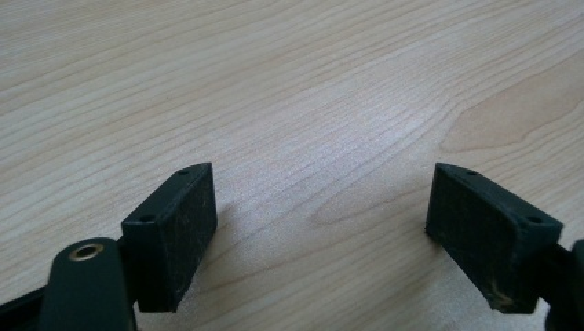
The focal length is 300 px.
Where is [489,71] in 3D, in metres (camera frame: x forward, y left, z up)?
(0.140, -0.093, 0.045)

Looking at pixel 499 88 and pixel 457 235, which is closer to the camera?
pixel 457 235

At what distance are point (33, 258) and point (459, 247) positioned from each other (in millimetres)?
134

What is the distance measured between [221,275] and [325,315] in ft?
0.12

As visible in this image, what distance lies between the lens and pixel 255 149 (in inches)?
4.73

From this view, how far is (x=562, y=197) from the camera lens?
109 millimetres

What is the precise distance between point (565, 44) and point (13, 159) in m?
0.26

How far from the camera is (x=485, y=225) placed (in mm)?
70

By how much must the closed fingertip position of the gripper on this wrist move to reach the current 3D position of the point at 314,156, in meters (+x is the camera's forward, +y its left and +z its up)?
(0.005, 0.001, 0.011)

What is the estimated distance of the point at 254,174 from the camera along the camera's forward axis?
0.12 metres

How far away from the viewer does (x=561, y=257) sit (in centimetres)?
6.1

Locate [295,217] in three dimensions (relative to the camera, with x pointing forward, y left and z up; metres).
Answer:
(0.107, -0.001, -0.018)

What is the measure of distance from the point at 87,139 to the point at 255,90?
0.07 metres

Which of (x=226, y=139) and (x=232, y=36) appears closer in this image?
(x=226, y=139)

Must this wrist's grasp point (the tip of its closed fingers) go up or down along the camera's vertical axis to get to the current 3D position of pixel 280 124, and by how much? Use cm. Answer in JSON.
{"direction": "up", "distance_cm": 2.5}

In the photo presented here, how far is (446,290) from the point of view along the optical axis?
0.10 m

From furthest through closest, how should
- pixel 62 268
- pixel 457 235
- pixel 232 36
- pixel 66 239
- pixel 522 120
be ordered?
pixel 232 36
pixel 522 120
pixel 66 239
pixel 457 235
pixel 62 268

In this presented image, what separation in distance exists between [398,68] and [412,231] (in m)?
0.08

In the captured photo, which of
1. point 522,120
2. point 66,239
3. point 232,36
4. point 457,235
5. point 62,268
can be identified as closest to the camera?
point 62,268

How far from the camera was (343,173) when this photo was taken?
11.5cm

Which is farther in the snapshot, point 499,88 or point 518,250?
point 499,88

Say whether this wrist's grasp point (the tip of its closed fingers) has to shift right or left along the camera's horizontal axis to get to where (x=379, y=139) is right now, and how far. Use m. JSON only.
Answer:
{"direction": "right", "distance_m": 0.026}

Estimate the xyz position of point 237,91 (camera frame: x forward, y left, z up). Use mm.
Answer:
(135, 25, 33)

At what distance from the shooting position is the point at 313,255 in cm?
10.0

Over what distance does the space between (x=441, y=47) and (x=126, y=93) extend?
0.15 metres

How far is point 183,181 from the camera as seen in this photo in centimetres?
7.9

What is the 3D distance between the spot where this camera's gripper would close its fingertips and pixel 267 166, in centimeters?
2.1
